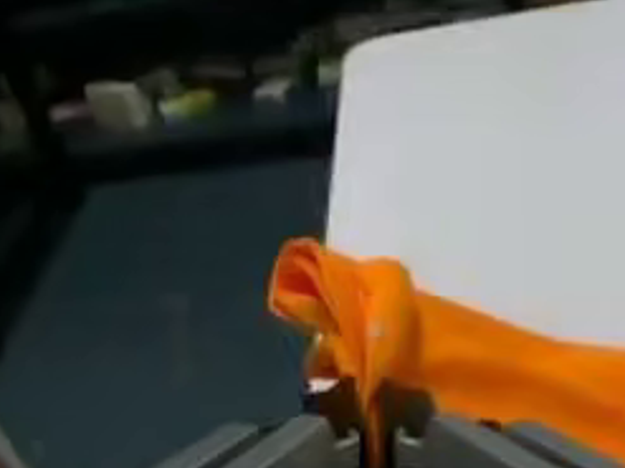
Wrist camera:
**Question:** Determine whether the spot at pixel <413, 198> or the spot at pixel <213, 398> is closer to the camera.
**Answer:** Between the spot at pixel <413, 198> and the spot at pixel <213, 398>, the one that comes first in depth is the spot at pixel <413, 198>.

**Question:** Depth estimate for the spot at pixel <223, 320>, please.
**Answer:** The camera is separated from the spot at pixel <223, 320> by 1.64 m.

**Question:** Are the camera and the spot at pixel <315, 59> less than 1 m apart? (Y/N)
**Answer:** N

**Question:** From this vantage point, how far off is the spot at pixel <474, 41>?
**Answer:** The scene depth at the spot at pixel <474, 41> is 0.61 m.

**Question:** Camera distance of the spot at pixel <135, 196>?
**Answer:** The scene depth at the spot at pixel <135, 196> is 2.07 m.

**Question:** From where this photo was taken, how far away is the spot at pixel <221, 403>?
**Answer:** The spot at pixel <221, 403> has a depth from the camera of 1.49 m.

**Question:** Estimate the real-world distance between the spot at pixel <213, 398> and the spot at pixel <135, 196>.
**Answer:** The actual distance between the spot at pixel <213, 398> and the spot at pixel <135, 196> is close to 0.74 m.

